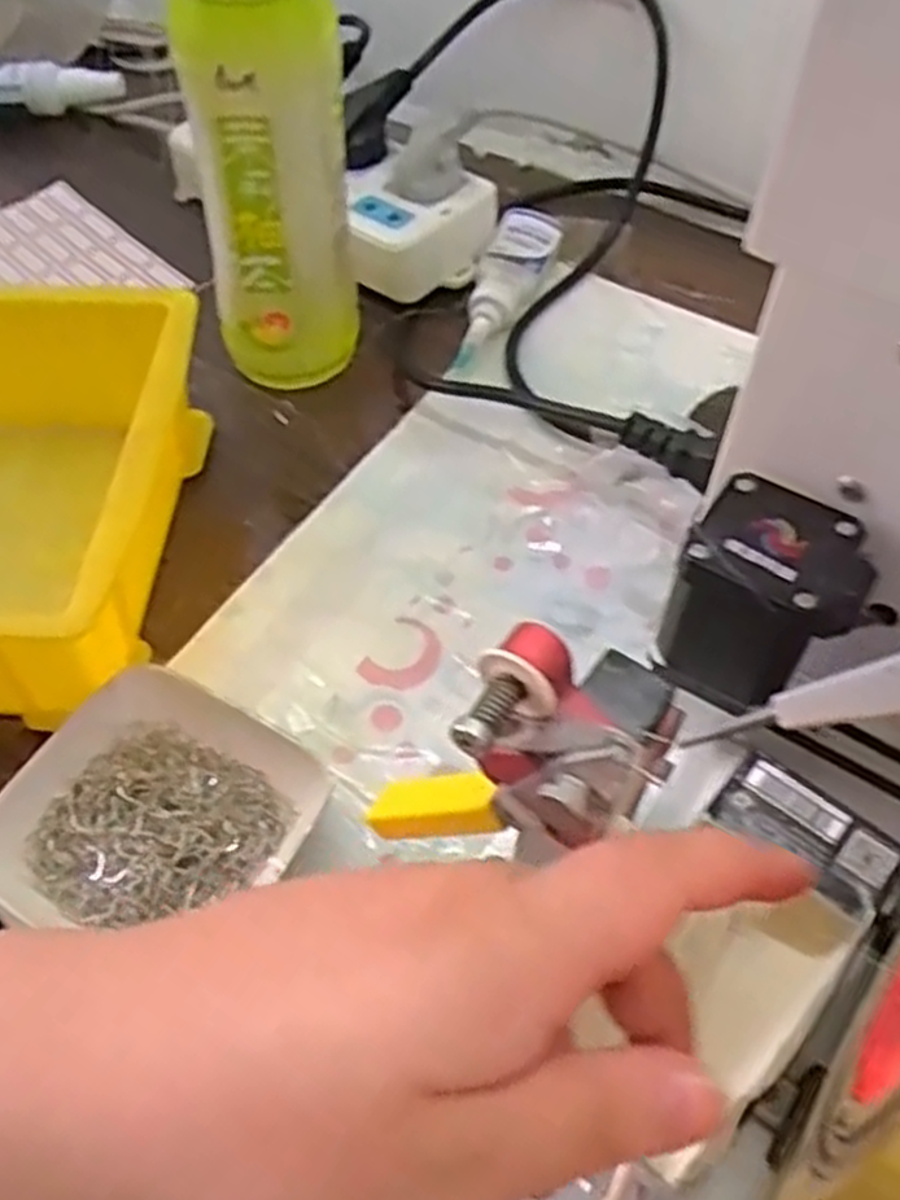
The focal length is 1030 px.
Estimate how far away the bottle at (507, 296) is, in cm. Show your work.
Edges: (538, 211), (465, 368)
Real span ~ 8.8 cm
Span in the image = sqrt((538 - 465)**2 + (368 - 211)**2) = 173 px
Depth = focal length * real span / span in the image = 1030 * 8.8 / 173 = 52.4 cm
